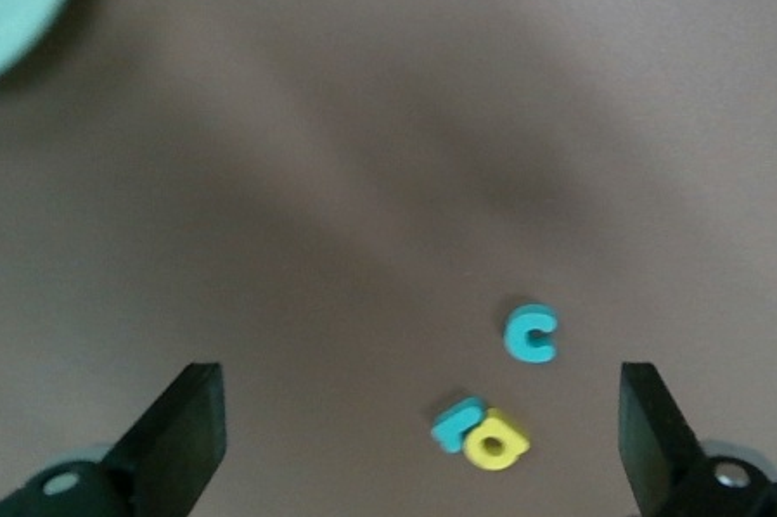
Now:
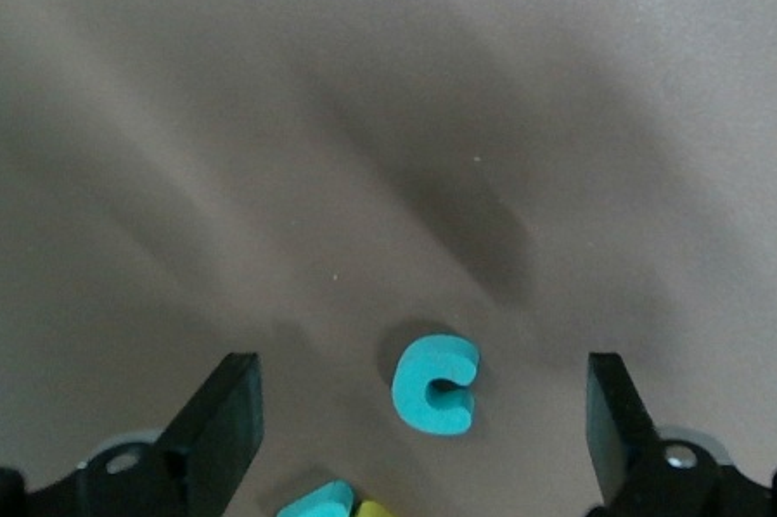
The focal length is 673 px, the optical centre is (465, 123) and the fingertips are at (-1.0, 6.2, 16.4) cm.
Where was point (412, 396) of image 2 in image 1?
[517, 341]
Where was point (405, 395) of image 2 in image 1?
[513, 340]
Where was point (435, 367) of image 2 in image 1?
[530, 323]
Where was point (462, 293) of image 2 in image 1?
[543, 277]
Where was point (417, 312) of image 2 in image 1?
[516, 290]
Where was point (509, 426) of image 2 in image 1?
[578, 356]
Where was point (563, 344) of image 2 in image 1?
[608, 308]
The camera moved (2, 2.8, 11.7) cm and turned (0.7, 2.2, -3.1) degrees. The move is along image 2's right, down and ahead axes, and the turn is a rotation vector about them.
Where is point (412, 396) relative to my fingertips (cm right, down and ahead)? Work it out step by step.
Match in image 1: (517, 341)
Lens distortion: small
Corrected for the turn = (517, 341) rotated by (-0.7, -2.2, 3.1) degrees = (479, 351)
Disparity in x = 479 − 412 = 67 px
Pixels from centre = 479 − 465 = 14 px
Depth = (focal length × move right − pixels from centre × move ahead) ÷ disparity = (673 × 2 − 14 × 11.7) ÷ 67 = (1346 − 163.8) ÷ 67 = 1182.2 ÷ 67 = 17.6 cm
Right of the camera = (x − centre x) × depth ÷ focal length = (412 − 465) × 17.6 ÷ 673 = -1.4 cm
Down from the camera = (y − centre y) × depth ÷ focal length = (396 − 123) × 17.6 ÷ 673 = 7.1 cm
Offset = (right, down, depth) − fingertips = (-1.4, 7.1, 17.6) − (-1.0, 6.2, 16.4) = (-0.4, 0.9, 1.2) cm
Between the fingers? maybe
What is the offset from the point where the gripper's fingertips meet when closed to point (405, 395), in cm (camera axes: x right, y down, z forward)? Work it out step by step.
Match in image 1: (513, 340)
Lens distortion: small
Corrected for the turn = (513, 340) rotated by (-0.7, -2.2, 3.1) degrees = (475, 350)
Disparity in x = 475 − 405 = 70 px
Pixels from centre = 475 − 465 = 10 px
Depth = (focal length × move right − pixels from centre × move ahead) ÷ disparity = (673 × 2 − 10 × 11.7) ÷ 70 = (1346 − 117) ÷ 70 = 1229 ÷ 70 = 17.6 cm
Right of the camera = (x − centre x) × depth ÷ focal length = (405 − 465) × 17.6 ÷ 673 = -1.6 cm
Down from the camera = (y − centre y) × depth ÷ focal length = (395 − 123) × 17.6 ÷ 673 = 7.1 cm
Offset = (right, down, depth) − fingertips = (-1.6, 7.1, 17.6) − (-1.0, 6.2, 16.4) = (-0.6, 0.9, 1.2) cm
Between the fingers? maybe
